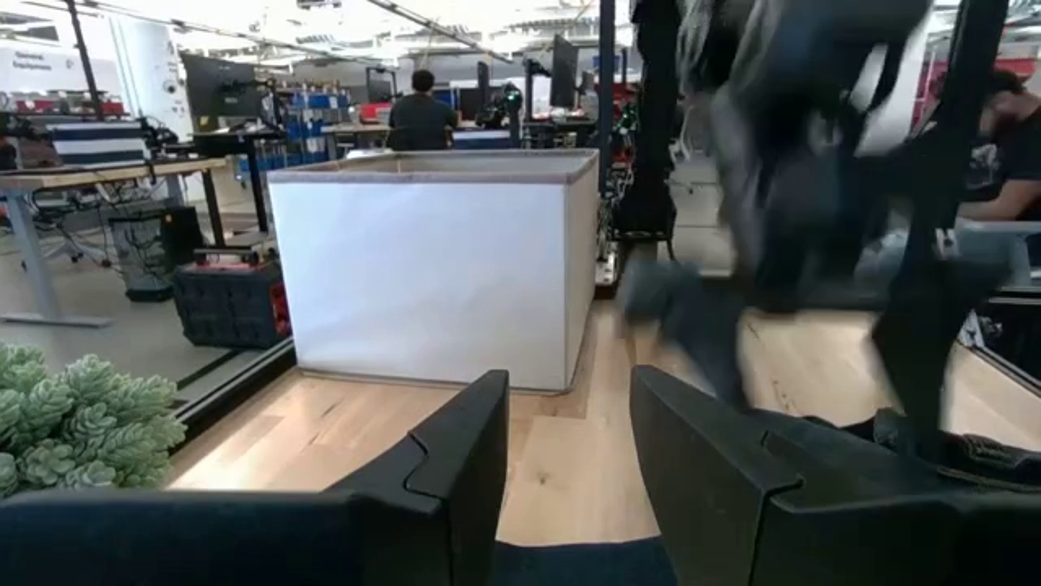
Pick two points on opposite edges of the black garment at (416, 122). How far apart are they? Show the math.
Real size ~ 46.0 cm
Endpoints: (389, 122), (457, 122)
Size in pixels = 457 - 389 = 68 px
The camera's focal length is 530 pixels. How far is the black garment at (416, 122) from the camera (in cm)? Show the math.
Distance from the camera = focal length * real size / size in pixels = 530 * 46.0 / 68 = 358.5 cm
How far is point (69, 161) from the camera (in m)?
3.039
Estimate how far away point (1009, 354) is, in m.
0.637
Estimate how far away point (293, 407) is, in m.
0.495
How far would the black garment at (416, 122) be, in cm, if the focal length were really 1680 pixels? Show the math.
Distance from the camera = focal length * real size / size in pixels = 1680 * 46.0 / 68 = 1136.5 cm
